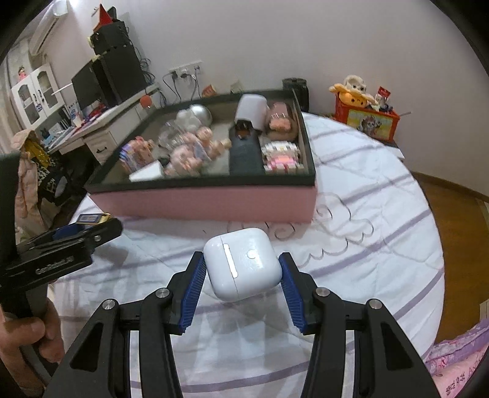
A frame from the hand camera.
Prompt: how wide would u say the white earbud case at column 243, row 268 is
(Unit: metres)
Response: 0.041 m.

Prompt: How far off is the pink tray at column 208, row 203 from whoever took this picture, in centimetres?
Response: 17.2 cm.

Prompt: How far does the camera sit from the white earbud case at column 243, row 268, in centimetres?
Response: 9.9 cm.

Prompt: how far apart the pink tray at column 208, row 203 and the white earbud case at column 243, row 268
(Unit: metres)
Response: 0.088 m.

